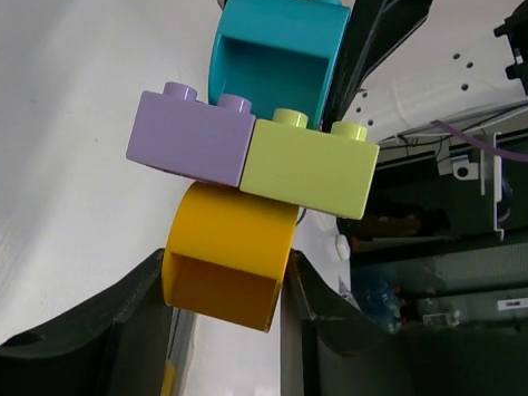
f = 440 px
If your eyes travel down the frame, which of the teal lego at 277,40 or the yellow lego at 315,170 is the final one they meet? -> the yellow lego
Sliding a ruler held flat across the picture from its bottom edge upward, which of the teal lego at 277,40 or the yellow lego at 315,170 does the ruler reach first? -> the yellow lego
